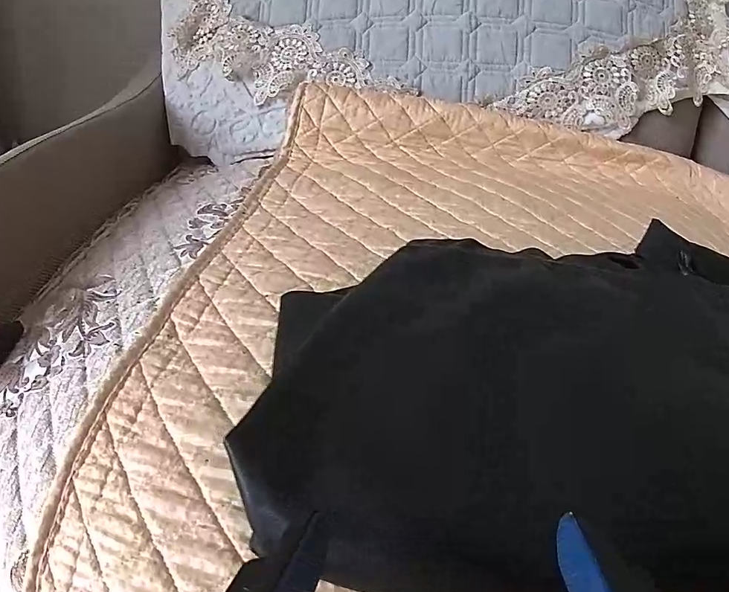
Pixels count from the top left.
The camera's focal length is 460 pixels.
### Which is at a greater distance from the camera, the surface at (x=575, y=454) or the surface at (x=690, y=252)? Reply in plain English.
The surface at (x=690, y=252) is more distant.

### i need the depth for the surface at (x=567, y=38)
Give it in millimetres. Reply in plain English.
About 432 millimetres.

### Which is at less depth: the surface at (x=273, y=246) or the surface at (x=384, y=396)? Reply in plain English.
The surface at (x=384, y=396) is closer to the camera.

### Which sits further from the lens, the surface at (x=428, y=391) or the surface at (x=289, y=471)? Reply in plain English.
My answer is the surface at (x=428, y=391).

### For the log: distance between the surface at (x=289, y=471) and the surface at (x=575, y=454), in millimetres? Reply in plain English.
Around 99 millimetres.

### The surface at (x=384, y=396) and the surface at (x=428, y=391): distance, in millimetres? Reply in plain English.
I get 17 millimetres.

